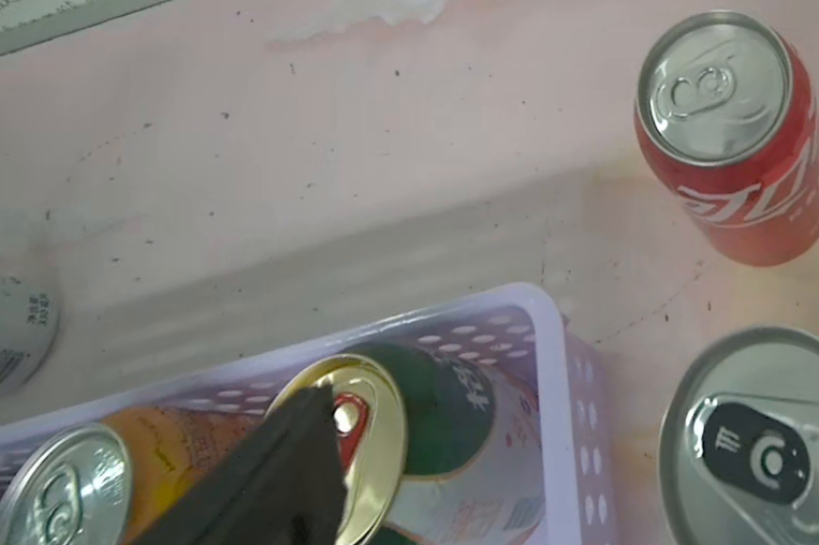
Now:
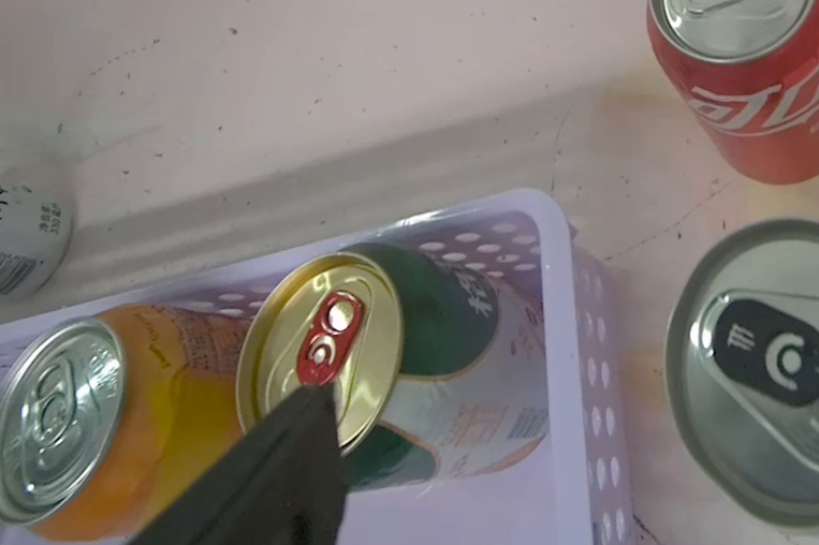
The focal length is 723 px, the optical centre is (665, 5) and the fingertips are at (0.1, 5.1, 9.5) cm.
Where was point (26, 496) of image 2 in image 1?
out of view
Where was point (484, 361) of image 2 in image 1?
[482, 454]
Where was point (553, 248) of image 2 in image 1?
[547, 342]
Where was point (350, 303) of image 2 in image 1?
[355, 405]
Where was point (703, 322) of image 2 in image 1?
[692, 423]
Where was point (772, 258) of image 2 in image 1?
[754, 361]
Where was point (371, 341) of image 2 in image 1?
[376, 443]
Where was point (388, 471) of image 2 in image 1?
out of view
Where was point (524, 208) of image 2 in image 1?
[519, 302]
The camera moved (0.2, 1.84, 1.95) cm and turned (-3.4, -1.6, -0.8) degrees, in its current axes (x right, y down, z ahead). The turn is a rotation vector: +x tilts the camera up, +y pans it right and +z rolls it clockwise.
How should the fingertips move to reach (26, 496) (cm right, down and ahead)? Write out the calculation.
Same point in image 1: out of view, so can't triangulate
Estimated depth ≈ 21.7 cm
Right of the camera ≈ -19.2 cm
Down from the camera ≈ 13.8 cm
From the fingertips = (right, down, depth) - fingertips = (-19.2, 13.8, 21.7) - (0.1, 5.1, 9.5) = (-19.3, 8.7, 12.2) cm
Between the fingers? no
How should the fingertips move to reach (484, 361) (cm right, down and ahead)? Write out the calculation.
Same point in image 1: (482, 454)
Lens distortion: small, but non-square pixels can throw off triangulation
Estimated depth ≈ 23.2 cm
Right of the camera ≈ -5.8 cm
Down from the camera ≈ 10.7 cm
From the fingertips = (right, down, depth) - fingertips = (-5.8, 10.7, 23.2) - (0.1, 5.1, 9.5) = (-5.9, 5.6, 13.7) cm
Between the fingers? no
